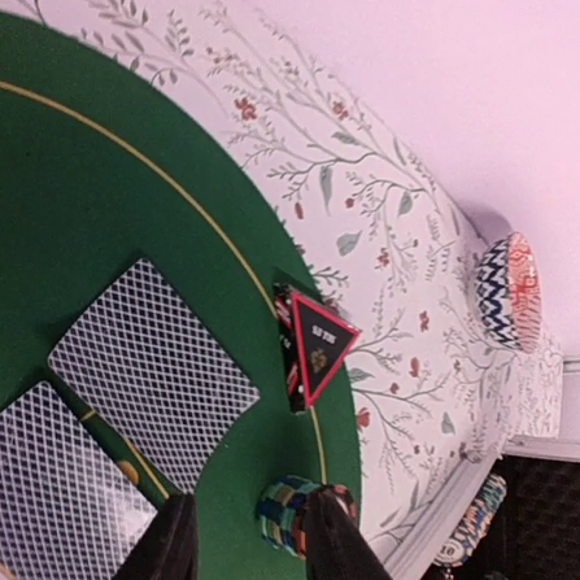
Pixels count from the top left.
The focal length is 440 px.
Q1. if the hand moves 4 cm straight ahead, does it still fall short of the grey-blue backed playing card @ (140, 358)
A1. Yep

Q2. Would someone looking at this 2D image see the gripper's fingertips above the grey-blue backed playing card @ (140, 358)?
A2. Nope

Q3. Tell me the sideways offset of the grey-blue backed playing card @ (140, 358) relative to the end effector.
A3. 46 mm to the left

